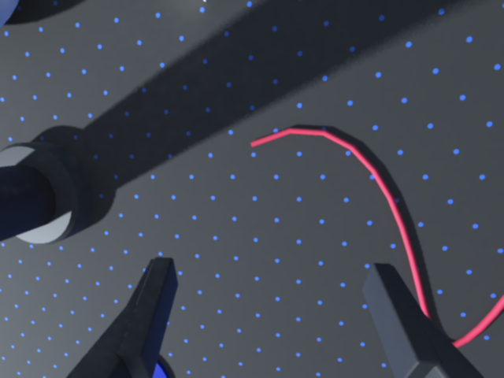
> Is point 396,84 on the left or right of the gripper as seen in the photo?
right
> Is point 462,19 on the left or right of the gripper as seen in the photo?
right
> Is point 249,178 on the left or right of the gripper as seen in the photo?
left
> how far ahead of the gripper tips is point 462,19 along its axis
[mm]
124
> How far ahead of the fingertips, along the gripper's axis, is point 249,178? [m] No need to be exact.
0.11
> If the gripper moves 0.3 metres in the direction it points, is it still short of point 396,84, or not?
No
